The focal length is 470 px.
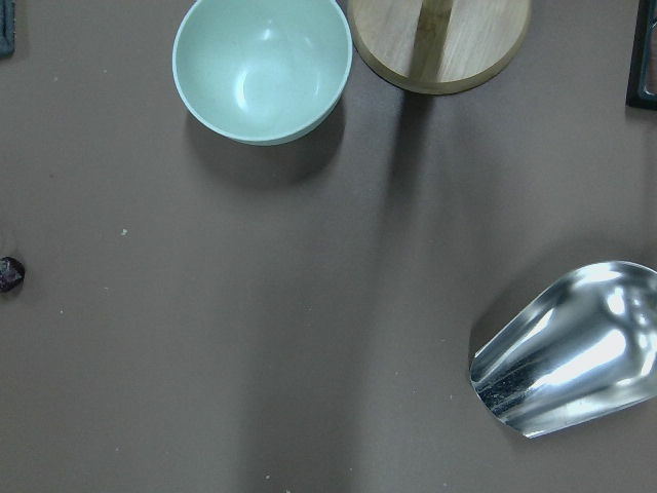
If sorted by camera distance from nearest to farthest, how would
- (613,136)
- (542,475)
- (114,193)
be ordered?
1. (542,475)
2. (613,136)
3. (114,193)

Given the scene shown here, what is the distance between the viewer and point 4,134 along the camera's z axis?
421mm

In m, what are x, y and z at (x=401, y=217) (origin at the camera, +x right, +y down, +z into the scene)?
(0.057, -0.022, 0.379)

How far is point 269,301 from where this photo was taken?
1.246 ft

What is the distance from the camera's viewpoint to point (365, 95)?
1.295ft

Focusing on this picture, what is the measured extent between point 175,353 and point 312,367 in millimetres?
112

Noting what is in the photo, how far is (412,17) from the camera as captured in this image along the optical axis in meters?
0.389

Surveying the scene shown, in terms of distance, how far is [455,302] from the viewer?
14.43 inches

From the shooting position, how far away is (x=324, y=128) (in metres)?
0.394

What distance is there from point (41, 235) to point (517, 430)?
1.348 ft

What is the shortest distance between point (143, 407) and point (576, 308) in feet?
1.106

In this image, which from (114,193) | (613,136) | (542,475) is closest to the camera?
(542,475)

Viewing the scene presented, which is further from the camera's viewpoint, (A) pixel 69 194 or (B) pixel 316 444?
(A) pixel 69 194

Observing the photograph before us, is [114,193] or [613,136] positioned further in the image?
[114,193]

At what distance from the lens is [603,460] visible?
34.2 cm

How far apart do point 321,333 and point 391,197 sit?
0.398 ft

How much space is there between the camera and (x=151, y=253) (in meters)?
0.394

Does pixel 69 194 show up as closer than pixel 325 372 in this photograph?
No

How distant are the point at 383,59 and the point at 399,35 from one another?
0.024 meters

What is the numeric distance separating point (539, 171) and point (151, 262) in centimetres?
32.1

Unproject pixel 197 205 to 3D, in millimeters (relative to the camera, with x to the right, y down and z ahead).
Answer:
(-110, -33, 396)

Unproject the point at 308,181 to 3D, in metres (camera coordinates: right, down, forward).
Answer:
(-0.018, -0.052, 0.390)

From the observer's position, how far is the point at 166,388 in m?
0.379
